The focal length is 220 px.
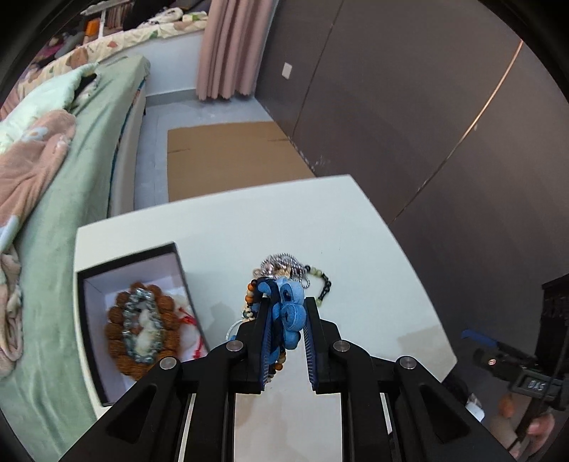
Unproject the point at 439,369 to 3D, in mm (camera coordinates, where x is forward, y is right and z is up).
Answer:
(205, 204, -164)

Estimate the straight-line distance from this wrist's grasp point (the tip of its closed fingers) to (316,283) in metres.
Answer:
0.114

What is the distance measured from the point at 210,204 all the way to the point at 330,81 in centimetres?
84.0

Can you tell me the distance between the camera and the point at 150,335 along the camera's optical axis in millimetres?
151

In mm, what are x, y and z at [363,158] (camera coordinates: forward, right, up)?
(716, 282, 323)

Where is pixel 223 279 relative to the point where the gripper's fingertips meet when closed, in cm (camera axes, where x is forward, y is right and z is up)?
(8.6, -6.4, 0.1)

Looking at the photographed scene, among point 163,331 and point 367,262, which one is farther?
point 367,262

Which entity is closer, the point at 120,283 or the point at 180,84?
the point at 120,283

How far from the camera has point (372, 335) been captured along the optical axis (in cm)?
22.0

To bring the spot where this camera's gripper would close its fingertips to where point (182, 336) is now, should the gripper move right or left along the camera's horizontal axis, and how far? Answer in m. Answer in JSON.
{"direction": "left", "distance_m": 0.094}

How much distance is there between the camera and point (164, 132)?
964mm

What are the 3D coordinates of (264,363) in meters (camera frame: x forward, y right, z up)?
(0.070, -0.008, -0.041)

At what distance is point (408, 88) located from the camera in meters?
0.452

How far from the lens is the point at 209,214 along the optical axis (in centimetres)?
25.1

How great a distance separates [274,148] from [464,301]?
3.513 ft

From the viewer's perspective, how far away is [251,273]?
22.7 centimetres

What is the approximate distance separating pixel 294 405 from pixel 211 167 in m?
0.950

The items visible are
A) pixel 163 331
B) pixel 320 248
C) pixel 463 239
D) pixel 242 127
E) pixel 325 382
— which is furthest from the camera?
pixel 242 127

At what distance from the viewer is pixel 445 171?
0.455 m

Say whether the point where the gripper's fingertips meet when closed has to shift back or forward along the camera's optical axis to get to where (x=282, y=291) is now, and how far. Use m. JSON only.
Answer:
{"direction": "back", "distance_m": 0.024}

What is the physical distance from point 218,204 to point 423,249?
1.993ft

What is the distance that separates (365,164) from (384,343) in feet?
2.206

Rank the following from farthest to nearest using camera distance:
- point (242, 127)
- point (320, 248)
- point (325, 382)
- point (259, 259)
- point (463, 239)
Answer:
point (242, 127), point (463, 239), point (320, 248), point (259, 259), point (325, 382)

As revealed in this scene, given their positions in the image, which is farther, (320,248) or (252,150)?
(252,150)

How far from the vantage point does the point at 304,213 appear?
287 millimetres

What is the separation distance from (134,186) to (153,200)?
144 millimetres

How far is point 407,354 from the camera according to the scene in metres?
0.214
